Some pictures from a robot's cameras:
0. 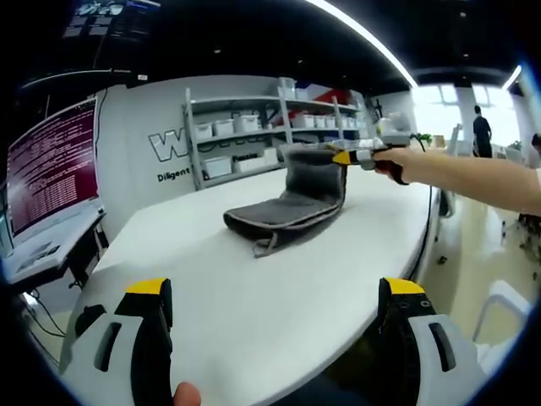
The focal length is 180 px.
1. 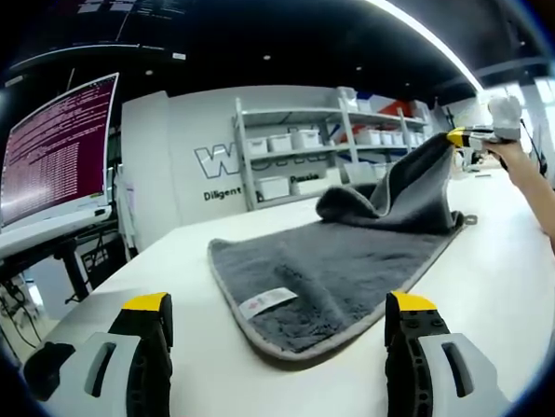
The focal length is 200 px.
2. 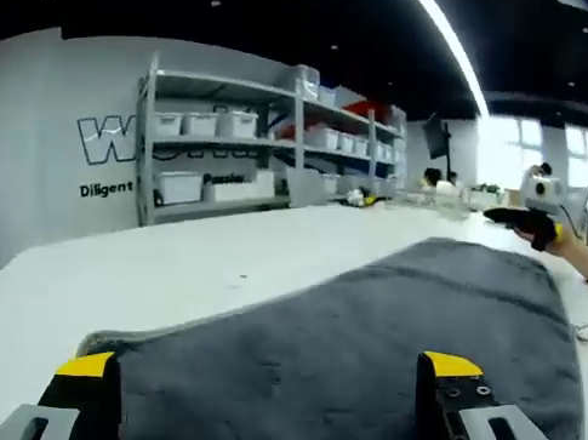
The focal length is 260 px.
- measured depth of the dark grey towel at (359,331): 204 millimetres
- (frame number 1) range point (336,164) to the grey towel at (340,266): 3223 millimetres
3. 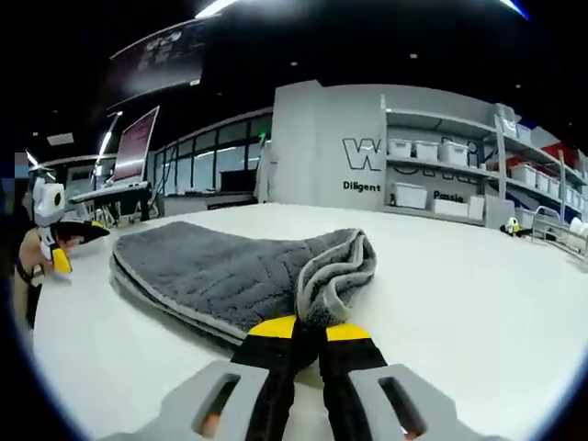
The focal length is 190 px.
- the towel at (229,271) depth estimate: 157 millimetres
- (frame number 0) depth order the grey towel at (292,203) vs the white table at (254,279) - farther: The grey towel
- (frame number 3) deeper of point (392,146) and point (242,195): Point (242,195)
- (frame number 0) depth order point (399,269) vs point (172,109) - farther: Point (172,109)
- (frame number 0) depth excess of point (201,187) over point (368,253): 1956 millimetres
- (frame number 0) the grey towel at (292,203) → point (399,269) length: 280 millimetres
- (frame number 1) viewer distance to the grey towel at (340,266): 222 millimetres
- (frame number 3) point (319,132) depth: 2637 millimetres
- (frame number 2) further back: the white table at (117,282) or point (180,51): Point (180,51)
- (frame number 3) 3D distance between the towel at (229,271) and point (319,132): 2906 millimetres
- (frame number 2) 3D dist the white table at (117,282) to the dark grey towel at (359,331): 321 millimetres
